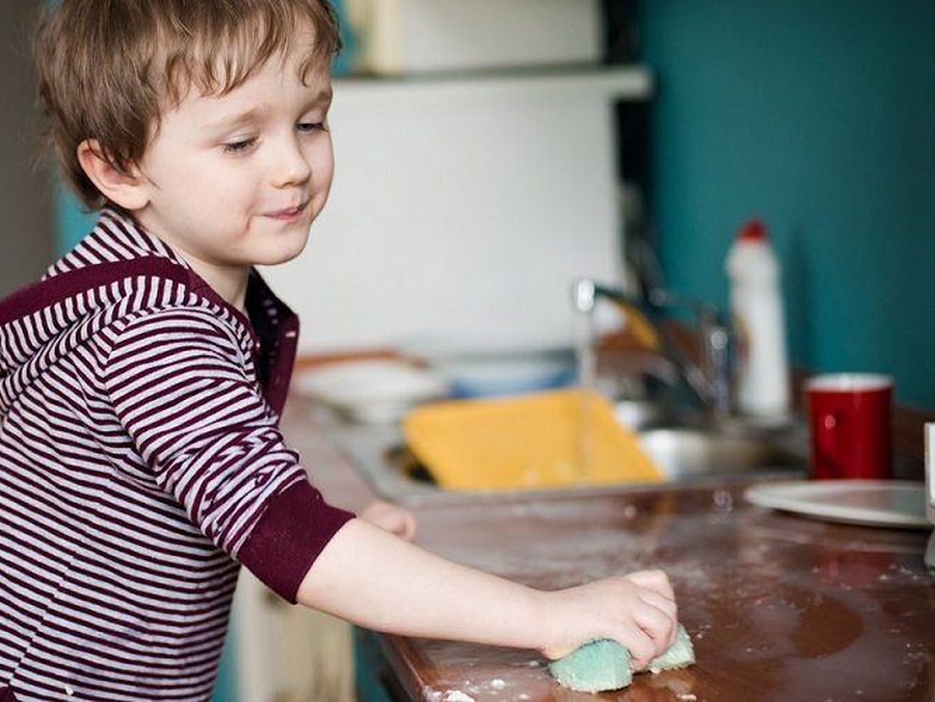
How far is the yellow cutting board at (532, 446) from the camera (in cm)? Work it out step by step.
Edge pixels: (406, 446), (632, 434)
Physical span ≈ 27.8 cm
Span in the image = √((632 − 406)² + (446 − 434)²) = 226 px
Focal length ≈ 1460 px
Distance = focal length × physical span ÷ span in the image = 1460 × 27.8 ÷ 226 = 179.6 cm
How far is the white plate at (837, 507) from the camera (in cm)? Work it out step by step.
Edge pixels: (743, 496), (925, 506)
Physical span ≈ 16.7 cm
Span in the image = √((925 − 743)² + (506 − 496)²) = 182 px
Distance = focal length × physical span ÷ span in the image = 1460 × 16.7 ÷ 182 = 134.0 cm
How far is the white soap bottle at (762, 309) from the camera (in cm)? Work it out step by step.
Edge pixels: (749, 218), (766, 424)
Physical span ≈ 26.5 cm
Span in the image = √((766 − 749)² + (424 − 218)²) = 207 px
Distance = focal length × physical span ÷ span in the image = 1460 × 26.5 ÷ 207 = 186.9 cm
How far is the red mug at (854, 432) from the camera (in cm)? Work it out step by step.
Edge pixels: (848, 372), (848, 479)
Physical span ≈ 10.5 cm
Span in the image = 479 − 372 = 107 px
Distance = focal length × physical span ÷ span in the image = 1460 × 10.5 ÷ 107 = 143.3 cm
